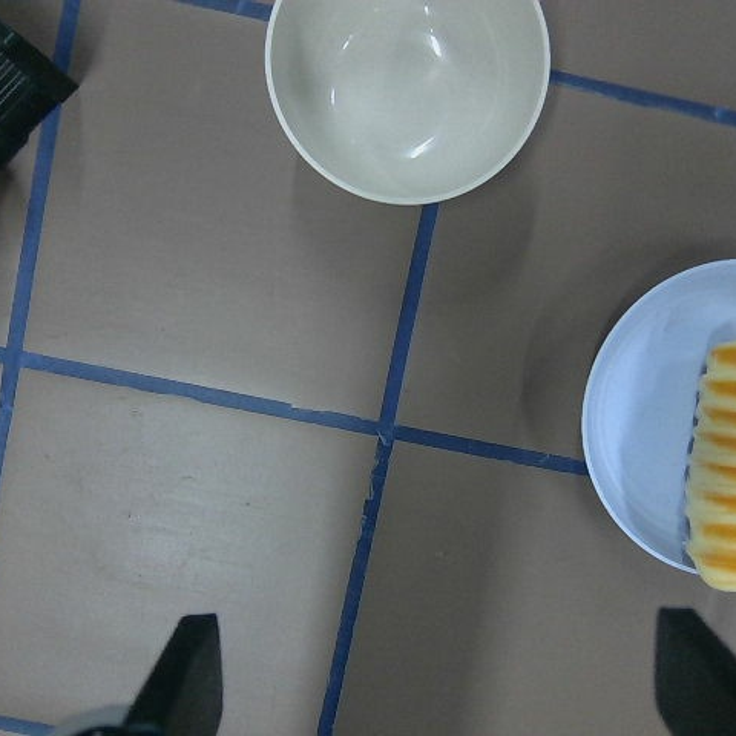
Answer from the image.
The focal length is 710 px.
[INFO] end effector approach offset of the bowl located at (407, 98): 0.296m
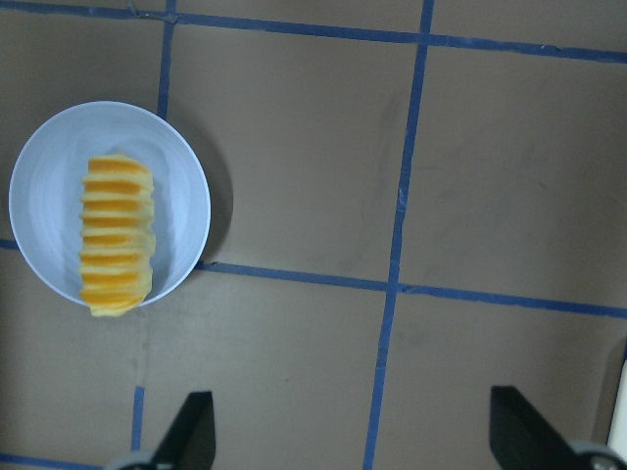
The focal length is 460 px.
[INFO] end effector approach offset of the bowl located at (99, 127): 0.299m
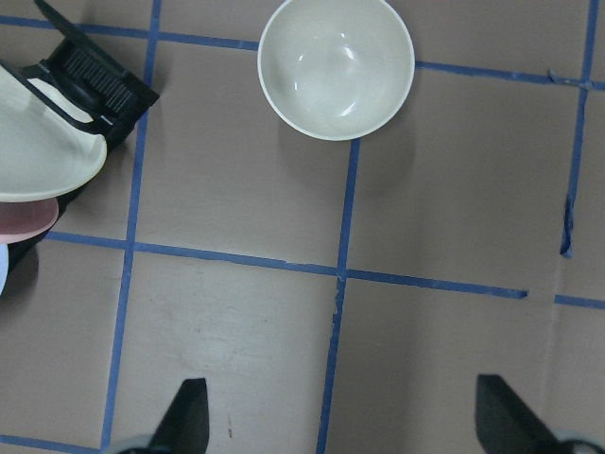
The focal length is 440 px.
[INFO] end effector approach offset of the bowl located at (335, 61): 0.345m
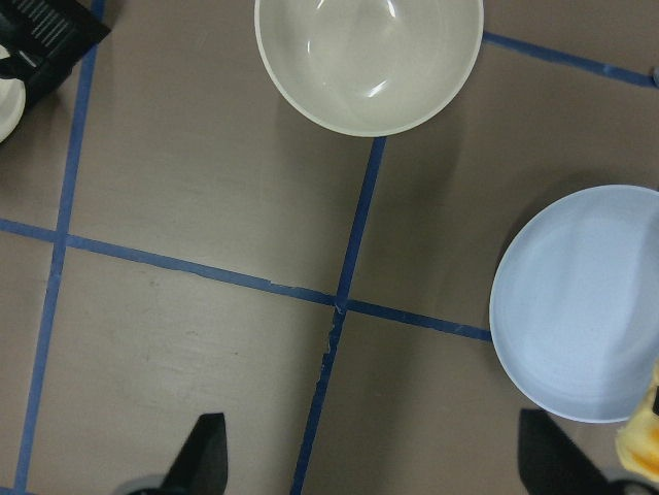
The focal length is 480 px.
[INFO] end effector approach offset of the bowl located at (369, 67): 0.236m
